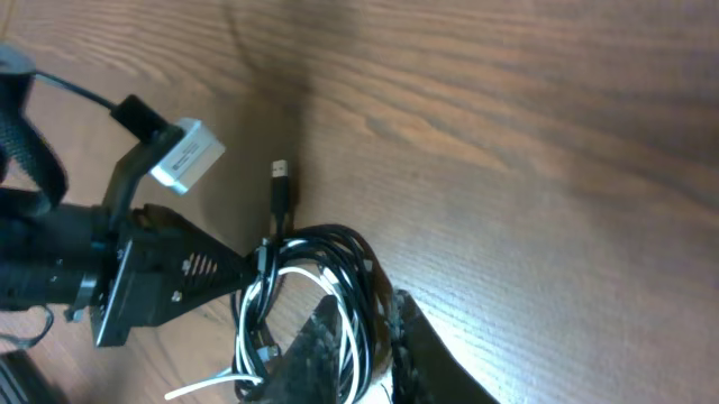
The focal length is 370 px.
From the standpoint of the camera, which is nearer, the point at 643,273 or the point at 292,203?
the point at 643,273

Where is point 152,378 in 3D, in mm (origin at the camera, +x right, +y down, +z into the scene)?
(-192, 169, 341)

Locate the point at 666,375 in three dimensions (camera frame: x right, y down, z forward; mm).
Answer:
(142, 80, 165)

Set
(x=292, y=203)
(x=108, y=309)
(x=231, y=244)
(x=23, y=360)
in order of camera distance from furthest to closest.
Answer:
(x=23, y=360)
(x=231, y=244)
(x=292, y=203)
(x=108, y=309)

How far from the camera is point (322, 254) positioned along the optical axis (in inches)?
10.02

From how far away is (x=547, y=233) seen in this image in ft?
0.64

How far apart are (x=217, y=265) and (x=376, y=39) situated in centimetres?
19.2

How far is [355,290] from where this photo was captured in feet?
0.77

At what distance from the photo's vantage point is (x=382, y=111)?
25.0 centimetres

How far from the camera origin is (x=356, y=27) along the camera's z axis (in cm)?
26.8

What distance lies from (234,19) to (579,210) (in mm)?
322

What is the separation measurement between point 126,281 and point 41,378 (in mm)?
399

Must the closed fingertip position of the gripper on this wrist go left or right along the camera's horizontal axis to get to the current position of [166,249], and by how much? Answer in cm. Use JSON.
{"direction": "left", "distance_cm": 10.9}

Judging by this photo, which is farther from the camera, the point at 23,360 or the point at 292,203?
the point at 23,360

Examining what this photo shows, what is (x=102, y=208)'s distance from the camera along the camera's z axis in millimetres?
215

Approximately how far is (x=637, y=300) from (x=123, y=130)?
479 millimetres

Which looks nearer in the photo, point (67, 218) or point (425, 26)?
point (67, 218)

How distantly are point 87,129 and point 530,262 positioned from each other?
514 mm

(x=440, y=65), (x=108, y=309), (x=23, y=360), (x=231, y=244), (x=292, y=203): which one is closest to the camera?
(x=108, y=309)

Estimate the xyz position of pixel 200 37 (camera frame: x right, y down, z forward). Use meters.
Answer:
(-0.153, -0.160, 0.357)

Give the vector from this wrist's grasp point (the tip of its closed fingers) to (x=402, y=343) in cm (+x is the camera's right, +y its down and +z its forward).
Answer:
(0.9, -0.7, -2.4)

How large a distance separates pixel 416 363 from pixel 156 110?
1.332 ft

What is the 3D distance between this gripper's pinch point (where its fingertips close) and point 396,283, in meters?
0.14

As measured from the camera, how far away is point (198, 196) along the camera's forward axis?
33.4 cm

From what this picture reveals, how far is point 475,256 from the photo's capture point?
8.30 inches

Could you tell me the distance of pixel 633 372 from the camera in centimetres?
17.1

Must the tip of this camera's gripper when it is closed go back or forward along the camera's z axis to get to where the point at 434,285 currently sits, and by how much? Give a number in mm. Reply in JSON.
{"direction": "forward", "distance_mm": 126}
